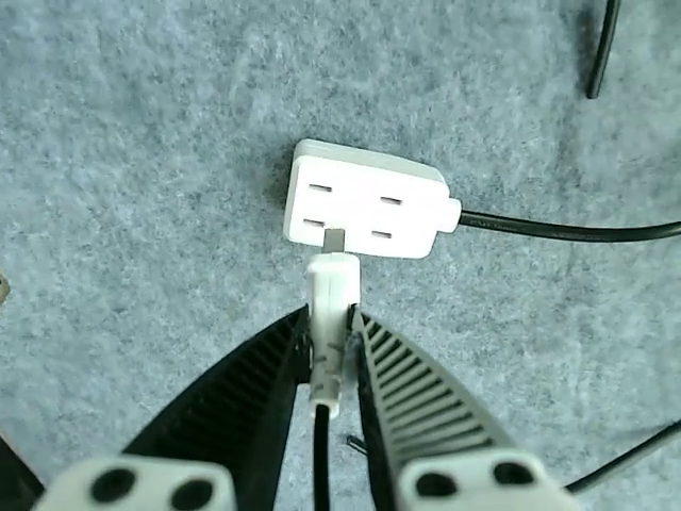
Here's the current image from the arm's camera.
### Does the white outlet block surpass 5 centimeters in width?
No

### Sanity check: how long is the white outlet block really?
5.7 centimeters

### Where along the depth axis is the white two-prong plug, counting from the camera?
12.9 centimeters

